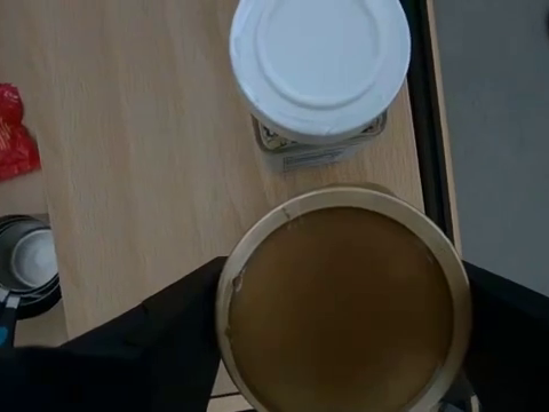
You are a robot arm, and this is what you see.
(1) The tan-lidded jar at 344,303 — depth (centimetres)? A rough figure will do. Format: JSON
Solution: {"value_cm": 8}
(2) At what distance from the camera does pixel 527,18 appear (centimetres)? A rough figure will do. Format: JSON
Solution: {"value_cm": 108}
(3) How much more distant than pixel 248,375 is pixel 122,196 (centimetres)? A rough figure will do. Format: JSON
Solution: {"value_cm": 12}
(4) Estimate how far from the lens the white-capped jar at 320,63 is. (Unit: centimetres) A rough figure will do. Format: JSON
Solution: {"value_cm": 9}
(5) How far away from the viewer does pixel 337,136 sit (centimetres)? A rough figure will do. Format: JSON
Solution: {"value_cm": 9}
